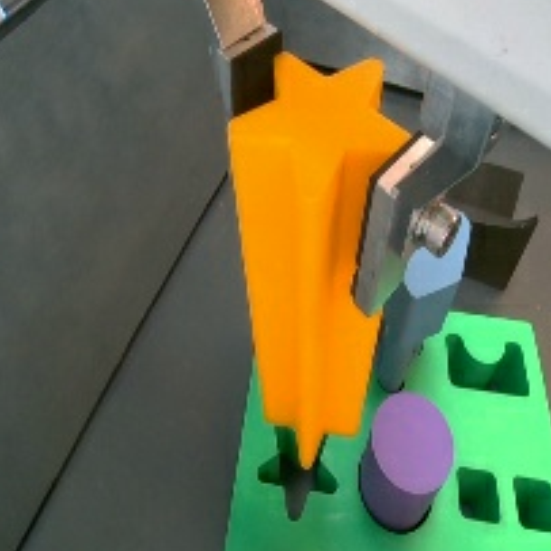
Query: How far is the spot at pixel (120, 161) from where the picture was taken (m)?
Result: About 0.424 meters
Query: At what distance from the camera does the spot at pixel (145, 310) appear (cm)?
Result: About 41.8 centimeters
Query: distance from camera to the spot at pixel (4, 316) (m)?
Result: About 0.333 meters
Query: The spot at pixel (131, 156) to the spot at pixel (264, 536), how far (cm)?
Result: About 30.3 centimeters
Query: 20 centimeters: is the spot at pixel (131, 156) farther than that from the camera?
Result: Yes
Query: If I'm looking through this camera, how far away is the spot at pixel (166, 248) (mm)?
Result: About 445 millimeters
